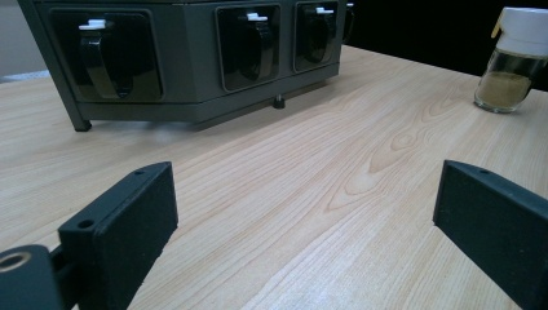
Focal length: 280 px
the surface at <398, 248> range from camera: 18.9 cm
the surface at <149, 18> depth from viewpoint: 23.6 cm
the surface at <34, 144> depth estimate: 28.1 cm
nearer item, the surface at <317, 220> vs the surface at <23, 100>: The surface at <317, 220>
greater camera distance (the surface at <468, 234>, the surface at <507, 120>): The surface at <507, 120>
